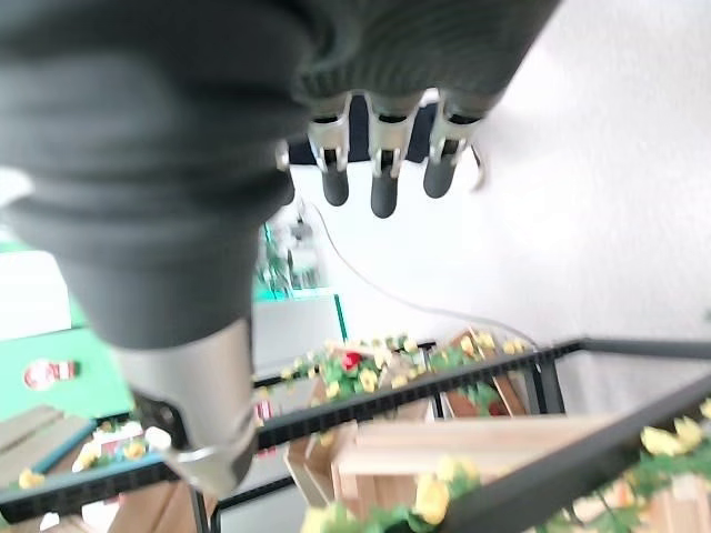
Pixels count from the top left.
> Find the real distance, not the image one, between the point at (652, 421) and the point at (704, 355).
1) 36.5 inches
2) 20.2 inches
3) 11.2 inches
2)
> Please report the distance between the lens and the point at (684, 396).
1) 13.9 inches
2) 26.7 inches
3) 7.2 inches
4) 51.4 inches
1)
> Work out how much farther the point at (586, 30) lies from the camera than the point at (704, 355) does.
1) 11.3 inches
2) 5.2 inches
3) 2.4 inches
2)
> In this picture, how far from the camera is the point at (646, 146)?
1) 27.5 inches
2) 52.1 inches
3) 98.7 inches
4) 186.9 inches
1)
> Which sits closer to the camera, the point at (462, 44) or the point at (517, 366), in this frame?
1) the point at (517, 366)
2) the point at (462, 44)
2)
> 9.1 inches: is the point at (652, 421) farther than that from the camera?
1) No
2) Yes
2)
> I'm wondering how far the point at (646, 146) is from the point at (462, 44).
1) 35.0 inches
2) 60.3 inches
1)
